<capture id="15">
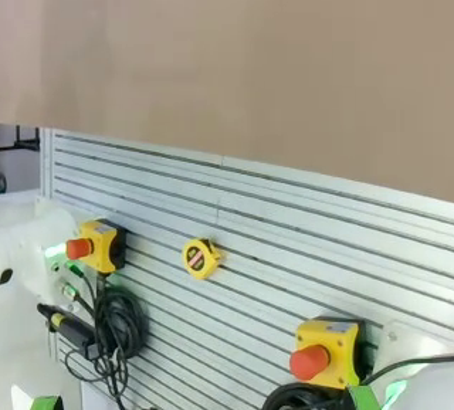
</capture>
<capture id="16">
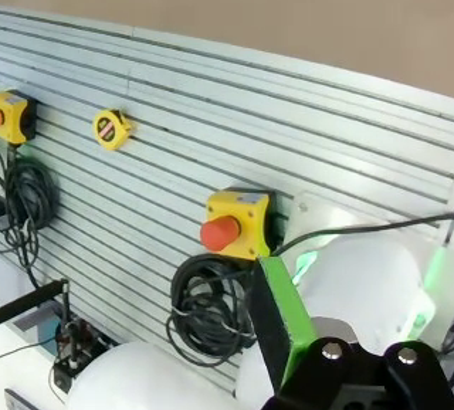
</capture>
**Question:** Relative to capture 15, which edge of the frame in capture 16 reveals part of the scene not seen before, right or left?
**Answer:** right

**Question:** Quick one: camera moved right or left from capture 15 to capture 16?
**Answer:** right

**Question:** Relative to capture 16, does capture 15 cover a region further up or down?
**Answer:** up

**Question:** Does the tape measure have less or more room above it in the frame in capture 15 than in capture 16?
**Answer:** more

